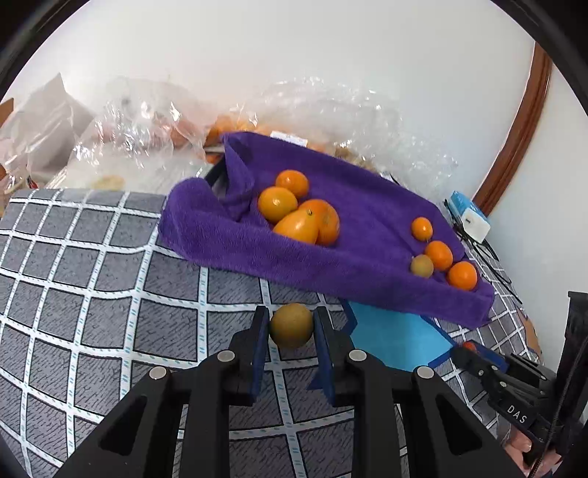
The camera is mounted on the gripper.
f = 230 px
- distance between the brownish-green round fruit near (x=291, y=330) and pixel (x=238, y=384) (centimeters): 4.3
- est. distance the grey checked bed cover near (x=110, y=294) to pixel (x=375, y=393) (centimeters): 15.1
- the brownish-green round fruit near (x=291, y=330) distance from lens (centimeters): 10.5
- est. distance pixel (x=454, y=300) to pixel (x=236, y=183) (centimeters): 23.5
